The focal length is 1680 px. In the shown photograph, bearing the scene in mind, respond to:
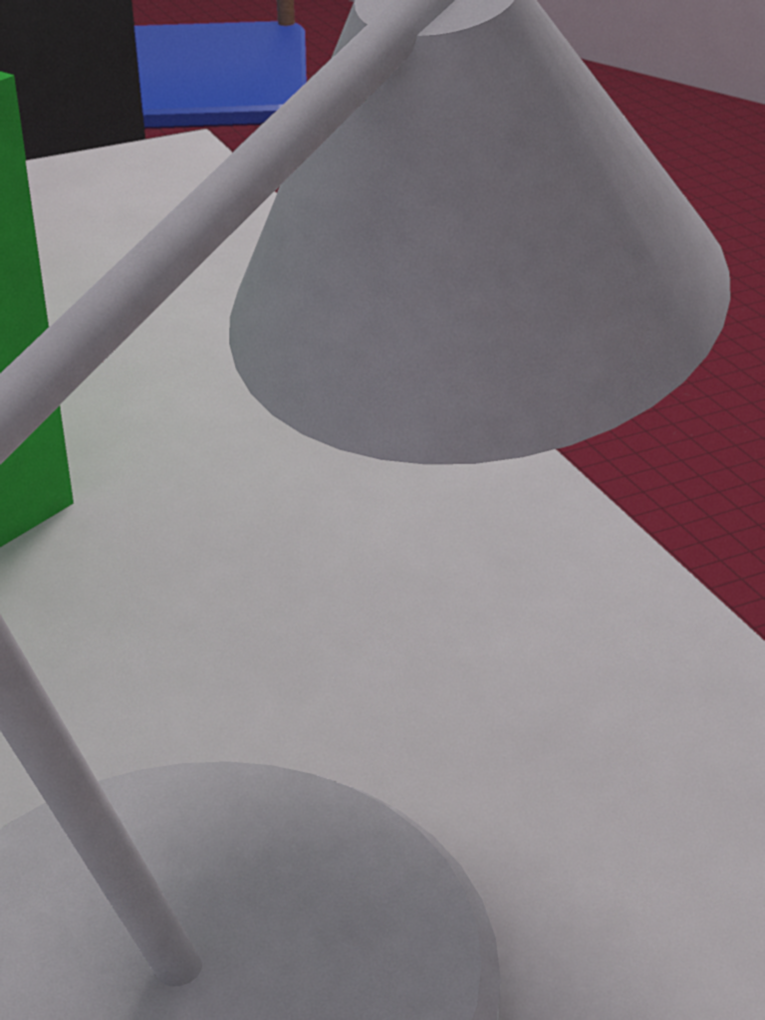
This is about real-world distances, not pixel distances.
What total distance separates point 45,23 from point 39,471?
0.563 meters

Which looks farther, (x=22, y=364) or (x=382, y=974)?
(x=382, y=974)

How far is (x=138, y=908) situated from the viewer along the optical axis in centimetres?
39.9

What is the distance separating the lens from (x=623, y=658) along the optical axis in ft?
1.859

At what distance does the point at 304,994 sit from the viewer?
0.425 m

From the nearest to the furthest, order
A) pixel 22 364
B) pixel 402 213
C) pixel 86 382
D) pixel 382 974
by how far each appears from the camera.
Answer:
pixel 22 364 < pixel 402 213 < pixel 382 974 < pixel 86 382

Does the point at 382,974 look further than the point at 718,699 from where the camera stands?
No

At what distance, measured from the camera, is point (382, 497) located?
654 millimetres

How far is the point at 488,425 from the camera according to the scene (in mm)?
413

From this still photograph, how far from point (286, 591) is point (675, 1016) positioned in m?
0.223

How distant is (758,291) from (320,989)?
266.9 centimetres

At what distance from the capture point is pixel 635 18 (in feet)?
12.781

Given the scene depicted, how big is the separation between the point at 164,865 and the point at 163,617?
0.464 ft

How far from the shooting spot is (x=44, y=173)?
0.944 m

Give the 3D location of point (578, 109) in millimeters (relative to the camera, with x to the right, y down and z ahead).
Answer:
(47, -97, 408)

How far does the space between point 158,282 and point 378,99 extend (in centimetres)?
9.2

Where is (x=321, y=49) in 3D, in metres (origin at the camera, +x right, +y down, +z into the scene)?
(-0.151, -1.133, 4.141)

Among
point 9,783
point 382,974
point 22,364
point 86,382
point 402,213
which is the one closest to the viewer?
point 22,364

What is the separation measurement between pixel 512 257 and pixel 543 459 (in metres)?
0.277

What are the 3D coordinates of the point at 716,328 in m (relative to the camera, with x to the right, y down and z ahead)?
(0.087, -0.047, 0.438)

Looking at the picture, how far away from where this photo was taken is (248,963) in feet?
1.425

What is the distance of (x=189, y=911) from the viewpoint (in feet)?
1.475
